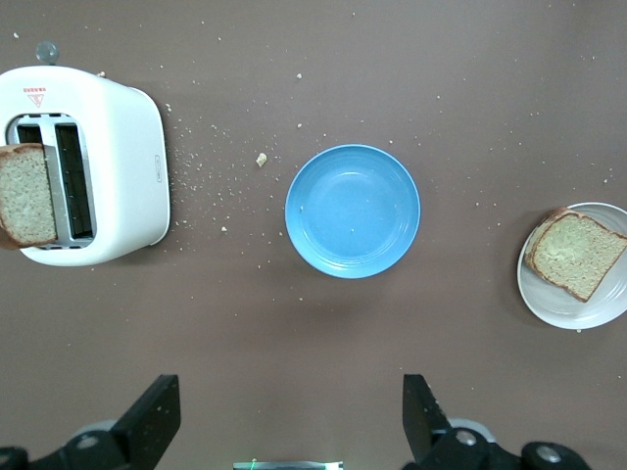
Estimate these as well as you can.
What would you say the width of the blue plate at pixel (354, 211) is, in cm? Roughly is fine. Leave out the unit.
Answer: 20
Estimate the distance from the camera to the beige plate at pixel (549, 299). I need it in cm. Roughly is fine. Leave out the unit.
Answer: 59
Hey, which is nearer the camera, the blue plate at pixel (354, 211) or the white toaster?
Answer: white toaster
